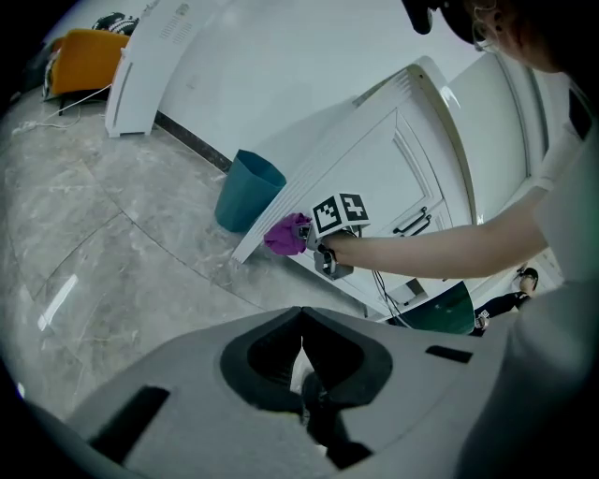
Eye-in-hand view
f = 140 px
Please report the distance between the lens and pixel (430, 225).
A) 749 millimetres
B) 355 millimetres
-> B
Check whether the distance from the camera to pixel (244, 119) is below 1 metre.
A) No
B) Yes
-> B
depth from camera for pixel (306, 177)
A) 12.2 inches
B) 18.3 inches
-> A
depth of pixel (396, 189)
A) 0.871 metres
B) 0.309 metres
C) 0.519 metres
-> B
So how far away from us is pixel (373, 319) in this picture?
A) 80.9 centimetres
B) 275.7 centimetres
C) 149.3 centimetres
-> A
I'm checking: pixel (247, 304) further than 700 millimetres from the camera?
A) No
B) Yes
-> A
